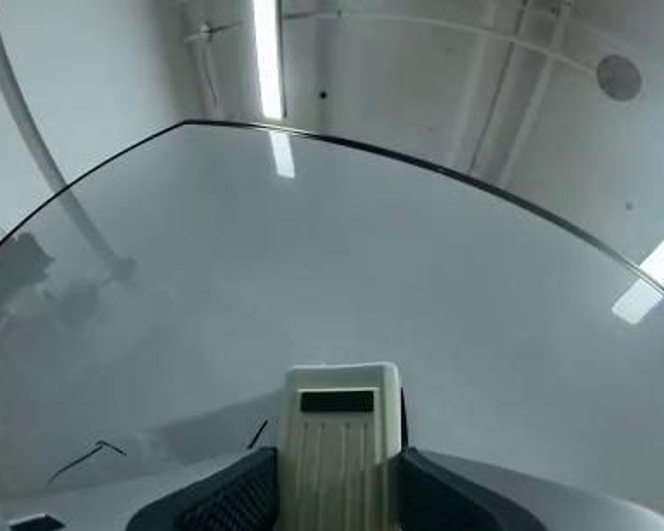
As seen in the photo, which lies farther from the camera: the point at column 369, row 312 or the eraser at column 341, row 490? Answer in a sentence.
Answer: For the point at column 369, row 312 versus the eraser at column 341, row 490, the deeper object is the point at column 369, row 312.
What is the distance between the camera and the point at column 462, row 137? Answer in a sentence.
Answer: As far as I can tell, the point at column 462, row 137 is 66.0 inches from the camera.
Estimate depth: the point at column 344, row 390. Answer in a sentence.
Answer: As far as I can tell, the point at column 344, row 390 is 3.5 inches from the camera.
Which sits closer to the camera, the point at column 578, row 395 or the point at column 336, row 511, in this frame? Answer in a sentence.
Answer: Comparing how far the point at column 578, row 395 and the point at column 336, row 511 are from the camera, the nearer is the point at column 336, row 511.
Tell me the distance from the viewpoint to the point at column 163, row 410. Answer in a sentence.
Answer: The range from the camera to the point at column 163, row 410 is 4.7 inches.
